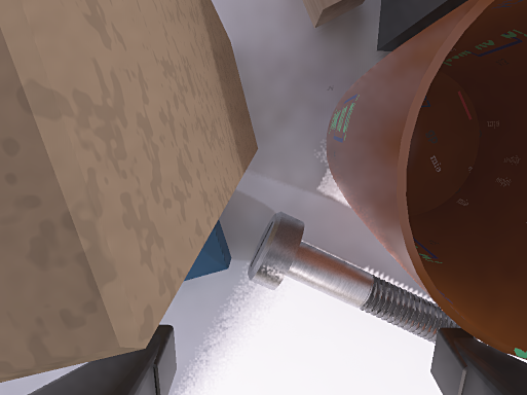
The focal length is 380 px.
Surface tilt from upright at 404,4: 0°
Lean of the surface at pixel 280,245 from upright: 64°
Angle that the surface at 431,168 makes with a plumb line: 90°
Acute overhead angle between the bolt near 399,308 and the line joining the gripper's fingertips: 25°
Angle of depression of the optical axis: 80°
